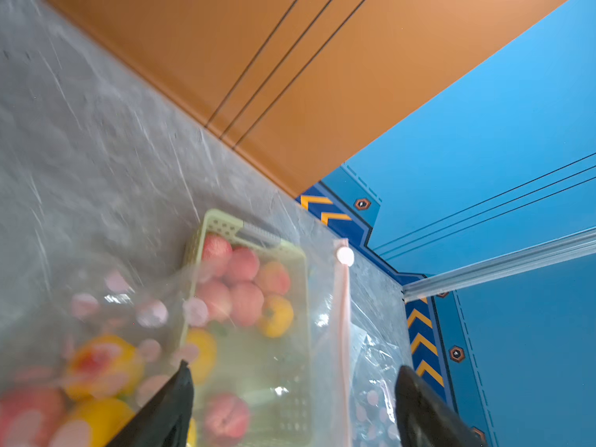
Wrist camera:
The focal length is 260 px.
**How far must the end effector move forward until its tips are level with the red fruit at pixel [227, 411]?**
~14.0 cm

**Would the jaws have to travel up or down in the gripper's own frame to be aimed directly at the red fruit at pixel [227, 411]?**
down

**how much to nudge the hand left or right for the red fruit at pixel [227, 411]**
left 8.8 cm

